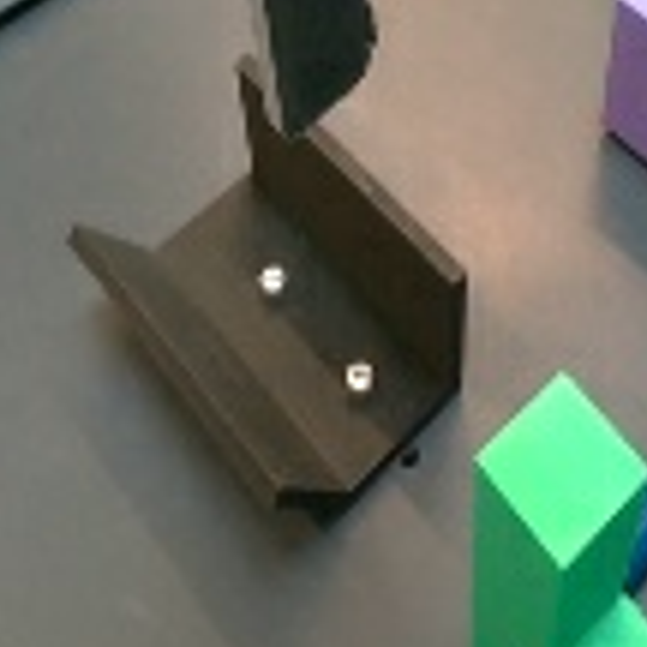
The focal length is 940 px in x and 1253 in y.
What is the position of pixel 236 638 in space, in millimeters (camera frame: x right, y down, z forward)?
(-28, 79, 311)

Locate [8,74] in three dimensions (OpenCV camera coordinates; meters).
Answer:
(-0.143, -0.085, 0.463)

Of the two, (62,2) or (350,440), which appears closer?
(350,440)

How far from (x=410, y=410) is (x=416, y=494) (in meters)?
0.024

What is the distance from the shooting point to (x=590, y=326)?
35.7 cm

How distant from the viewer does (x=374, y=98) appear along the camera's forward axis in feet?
1.418

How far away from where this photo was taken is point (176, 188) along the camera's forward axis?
1.365 ft

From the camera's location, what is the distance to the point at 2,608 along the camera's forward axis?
1.071 ft

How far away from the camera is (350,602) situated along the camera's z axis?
313 mm

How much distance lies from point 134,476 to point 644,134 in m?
0.230

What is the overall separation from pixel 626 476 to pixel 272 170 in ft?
0.689

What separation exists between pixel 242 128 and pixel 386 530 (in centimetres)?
16.9

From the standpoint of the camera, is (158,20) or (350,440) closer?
(350,440)

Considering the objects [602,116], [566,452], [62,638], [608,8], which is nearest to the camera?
[566,452]

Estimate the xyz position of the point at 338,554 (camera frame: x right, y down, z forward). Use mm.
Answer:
(6, 60, 322)

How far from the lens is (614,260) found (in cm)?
37.2

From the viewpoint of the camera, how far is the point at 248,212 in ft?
1.299

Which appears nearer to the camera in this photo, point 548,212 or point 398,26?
point 548,212

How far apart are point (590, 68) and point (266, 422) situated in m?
0.208

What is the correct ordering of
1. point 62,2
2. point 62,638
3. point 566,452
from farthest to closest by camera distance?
point 62,2 > point 62,638 > point 566,452

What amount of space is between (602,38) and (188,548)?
26.2 centimetres

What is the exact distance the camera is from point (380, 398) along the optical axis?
1.128 ft

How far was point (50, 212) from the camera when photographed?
41.6 centimetres
